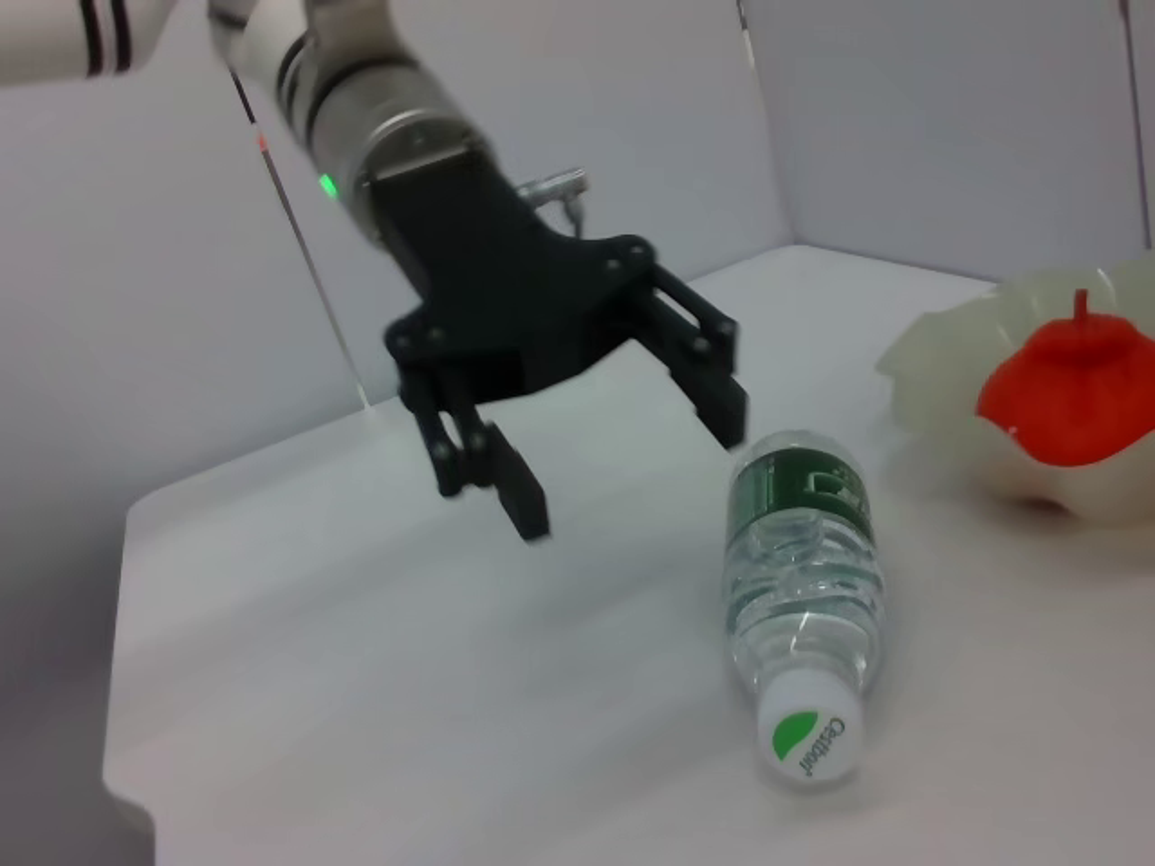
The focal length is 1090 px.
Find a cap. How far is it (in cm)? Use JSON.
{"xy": [807, 708], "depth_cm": 33.8}
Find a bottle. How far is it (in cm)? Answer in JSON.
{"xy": [803, 576], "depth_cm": 39.1}
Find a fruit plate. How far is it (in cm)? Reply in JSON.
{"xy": [941, 365], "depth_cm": 55.0}
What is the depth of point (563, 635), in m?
0.503
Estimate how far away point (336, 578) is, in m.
0.629
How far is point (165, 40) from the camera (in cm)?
79.1
